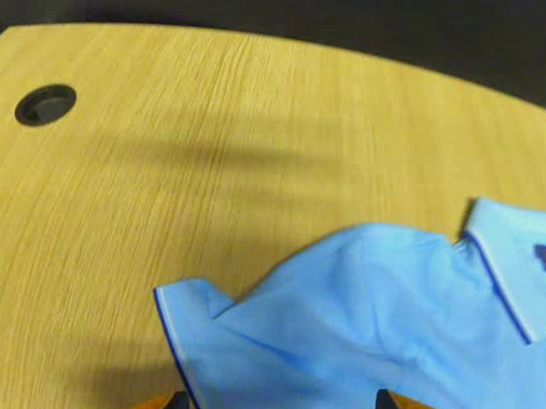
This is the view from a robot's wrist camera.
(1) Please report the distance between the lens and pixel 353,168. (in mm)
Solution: That's 299 millimeters.
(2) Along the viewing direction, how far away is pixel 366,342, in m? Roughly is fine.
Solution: It's 0.22 meters away.
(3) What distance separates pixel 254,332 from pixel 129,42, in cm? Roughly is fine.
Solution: Looks like 34 centimeters.
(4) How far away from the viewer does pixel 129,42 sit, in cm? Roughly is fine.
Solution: Maybe 36 centimeters.
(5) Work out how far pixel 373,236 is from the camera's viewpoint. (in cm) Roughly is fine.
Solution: About 26 centimeters.
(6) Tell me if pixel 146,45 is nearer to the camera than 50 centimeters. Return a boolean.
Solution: true
